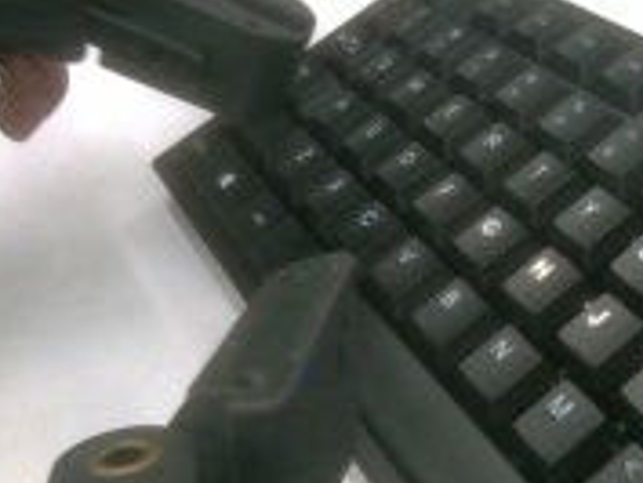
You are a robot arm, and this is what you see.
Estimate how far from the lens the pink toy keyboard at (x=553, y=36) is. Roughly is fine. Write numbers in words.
No pink toy keyboard in view.

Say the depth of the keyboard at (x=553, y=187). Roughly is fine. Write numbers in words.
Eighteen centimetres.

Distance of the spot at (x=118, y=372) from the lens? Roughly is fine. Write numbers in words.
Twenty-three centimetres.

